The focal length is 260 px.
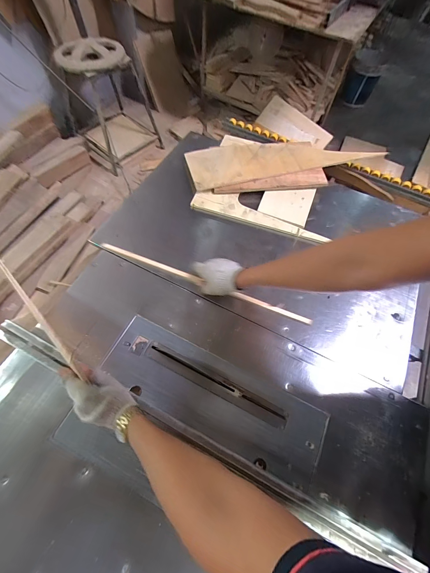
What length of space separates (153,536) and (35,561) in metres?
0.19

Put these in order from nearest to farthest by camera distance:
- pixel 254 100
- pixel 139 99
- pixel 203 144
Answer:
pixel 203 144 < pixel 254 100 < pixel 139 99

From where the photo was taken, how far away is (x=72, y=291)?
25.24 inches

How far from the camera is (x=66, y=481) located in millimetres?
476

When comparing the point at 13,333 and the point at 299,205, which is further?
the point at 299,205

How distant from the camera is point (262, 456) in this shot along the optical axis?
0.51 m

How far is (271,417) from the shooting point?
0.53m

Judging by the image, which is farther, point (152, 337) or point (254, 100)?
point (254, 100)

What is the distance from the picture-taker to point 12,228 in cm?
121.2

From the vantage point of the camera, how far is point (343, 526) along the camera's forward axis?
1.424 feet

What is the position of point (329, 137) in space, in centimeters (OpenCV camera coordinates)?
(76.0, -98.8, 170.1)

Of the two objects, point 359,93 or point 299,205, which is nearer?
point 299,205

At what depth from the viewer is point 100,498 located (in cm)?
46.7

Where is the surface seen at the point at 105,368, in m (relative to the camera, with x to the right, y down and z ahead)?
(-0.238, 0.180, 0.562)

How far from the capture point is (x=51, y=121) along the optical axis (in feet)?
5.53

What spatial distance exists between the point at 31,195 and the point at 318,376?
1473 mm

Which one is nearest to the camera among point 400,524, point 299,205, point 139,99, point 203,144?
point 400,524

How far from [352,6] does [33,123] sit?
186.5 centimetres

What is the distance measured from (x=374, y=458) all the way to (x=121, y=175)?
6.166 ft

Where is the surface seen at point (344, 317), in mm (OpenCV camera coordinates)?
(319, 76, 635)

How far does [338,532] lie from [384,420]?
0.23 m

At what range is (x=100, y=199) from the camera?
1.54 meters

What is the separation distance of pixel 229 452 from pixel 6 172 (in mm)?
1502
